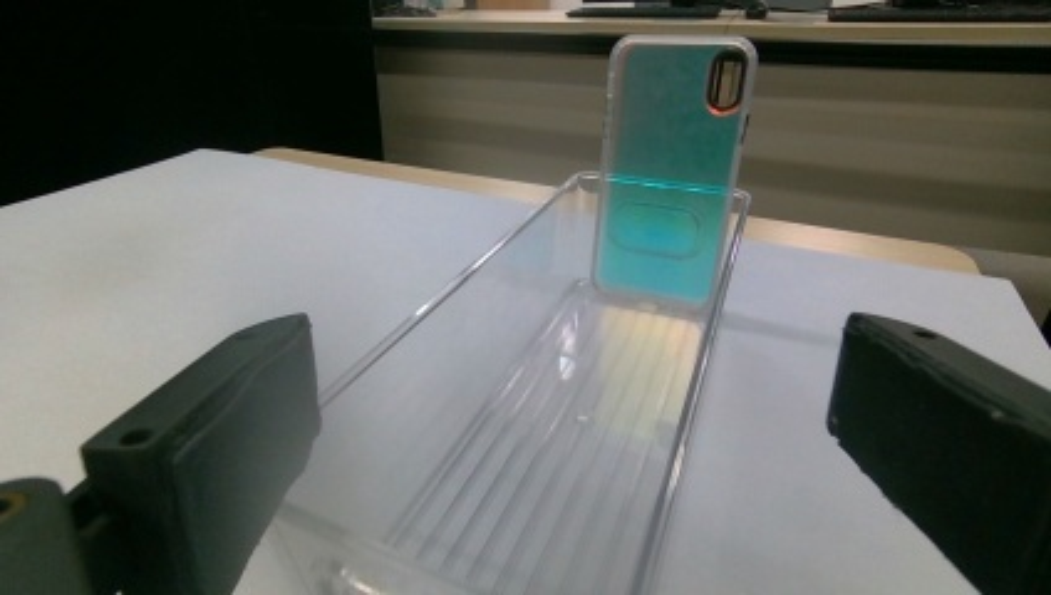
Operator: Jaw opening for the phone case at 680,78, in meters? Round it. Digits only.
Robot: 0.07
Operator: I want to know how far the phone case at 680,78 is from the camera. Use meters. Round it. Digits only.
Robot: 0.28
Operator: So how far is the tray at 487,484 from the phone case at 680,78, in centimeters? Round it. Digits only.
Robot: 22
